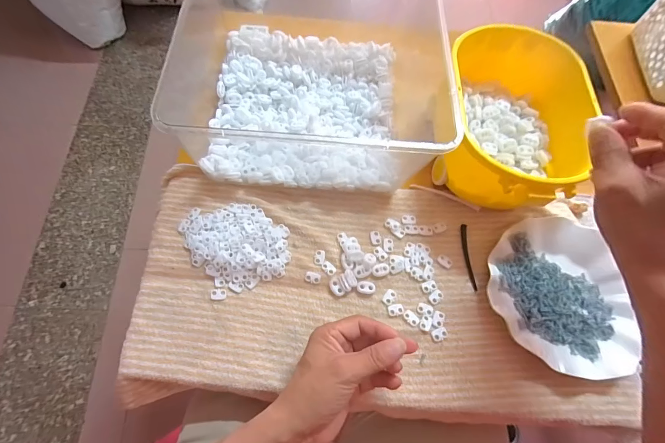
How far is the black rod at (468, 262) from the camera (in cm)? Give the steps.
Opposite edges: (462, 223), (473, 290)
Physical span ≈ 8.6 cm
Apparent span = √((473 − 462)² + (290 − 223)²) = 68 px
Focal length ≈ 320 px
Distance = focal length × physical span / apparent span = 320 × 8.6 / 68 = 40.5 cm
